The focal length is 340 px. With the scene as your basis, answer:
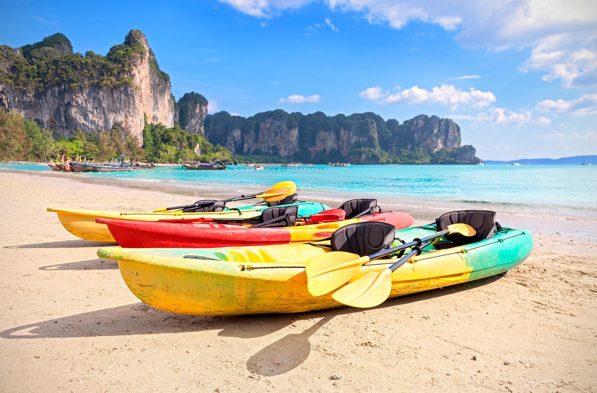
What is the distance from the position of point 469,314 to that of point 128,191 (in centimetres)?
1581

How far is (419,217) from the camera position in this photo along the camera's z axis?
9281 millimetres

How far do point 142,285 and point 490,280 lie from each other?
4.02 metres

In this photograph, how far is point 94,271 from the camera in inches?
169

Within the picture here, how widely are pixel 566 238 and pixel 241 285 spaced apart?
6.98m

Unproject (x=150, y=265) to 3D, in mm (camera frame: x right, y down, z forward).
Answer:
(-1099, 518, 2541)

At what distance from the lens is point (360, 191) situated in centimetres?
2012

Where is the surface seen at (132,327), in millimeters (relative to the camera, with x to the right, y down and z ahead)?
(-1375, 1084, 2822)

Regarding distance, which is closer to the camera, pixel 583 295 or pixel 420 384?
pixel 420 384

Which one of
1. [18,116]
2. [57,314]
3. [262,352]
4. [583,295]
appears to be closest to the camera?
[262,352]

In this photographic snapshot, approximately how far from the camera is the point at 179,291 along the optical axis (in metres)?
2.64

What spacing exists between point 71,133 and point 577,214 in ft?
296

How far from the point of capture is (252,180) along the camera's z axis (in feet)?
108

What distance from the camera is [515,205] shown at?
1266 cm

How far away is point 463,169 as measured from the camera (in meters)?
76.1

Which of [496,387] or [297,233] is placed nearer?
[496,387]

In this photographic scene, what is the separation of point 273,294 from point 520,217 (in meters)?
9.29

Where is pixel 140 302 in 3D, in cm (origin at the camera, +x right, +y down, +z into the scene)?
(-157, 106, 339)

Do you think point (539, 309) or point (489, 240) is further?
point (489, 240)

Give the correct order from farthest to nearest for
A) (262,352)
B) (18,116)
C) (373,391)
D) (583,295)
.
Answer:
1. (18,116)
2. (583,295)
3. (262,352)
4. (373,391)

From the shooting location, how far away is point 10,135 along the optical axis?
4903 cm

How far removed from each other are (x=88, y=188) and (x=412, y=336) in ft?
58.3

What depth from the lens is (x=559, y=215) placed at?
395 inches
